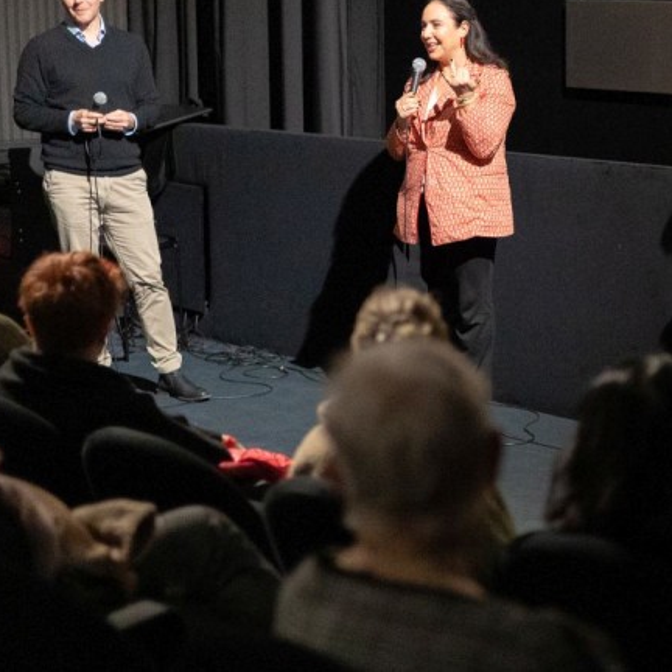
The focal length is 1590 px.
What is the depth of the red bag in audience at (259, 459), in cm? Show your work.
Opposite edges: (221, 440), (292, 464)
Actual span ≈ 15.1 cm
Span in pixels = √((292 − 221)² + (464 − 440)²) = 75 px
Depth = focal length × actual span / span in pixels = 1590 × 15.1 / 75 = 320.1 cm
